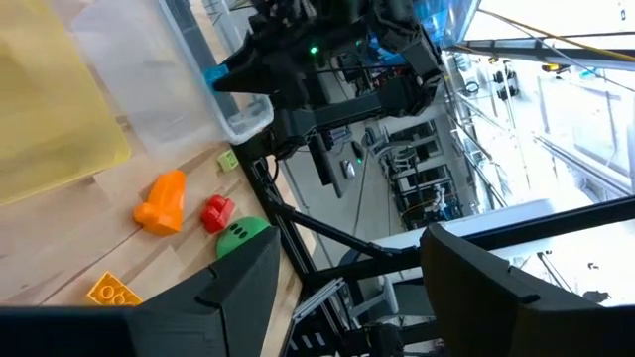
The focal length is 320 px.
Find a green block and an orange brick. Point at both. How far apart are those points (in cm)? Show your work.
Green block: at (243, 229), depth ≈ 54.8 cm
Orange brick: at (109, 293), depth ≈ 34.0 cm
Gap across the image ≈ 10.2 cm
Depth gap = 54.8 - 34.0 = 20.8 cm
Straight-line distance = √(gap across the image² + depth gap²) = √(10.2² + 20.8²) = 23.2 cm
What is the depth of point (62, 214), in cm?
33.8
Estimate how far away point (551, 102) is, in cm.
420.3
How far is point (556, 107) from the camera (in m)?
4.137
